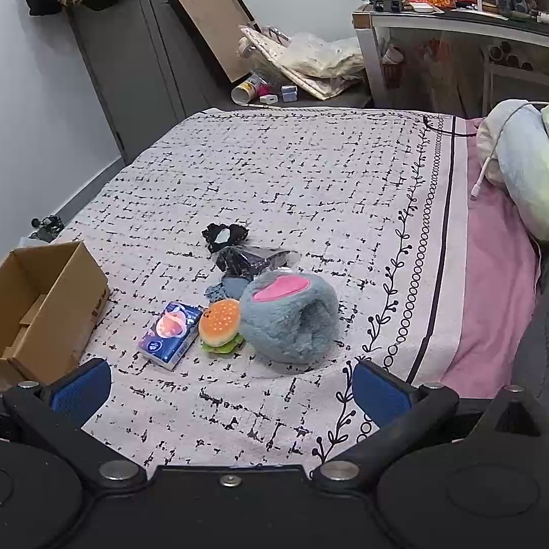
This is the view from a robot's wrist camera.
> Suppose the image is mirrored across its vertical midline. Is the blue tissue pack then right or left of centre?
Right.
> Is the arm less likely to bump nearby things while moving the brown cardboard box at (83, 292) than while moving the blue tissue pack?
No.
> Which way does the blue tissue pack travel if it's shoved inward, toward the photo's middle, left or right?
Right.
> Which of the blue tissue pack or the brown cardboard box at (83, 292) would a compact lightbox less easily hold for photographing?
The brown cardboard box.
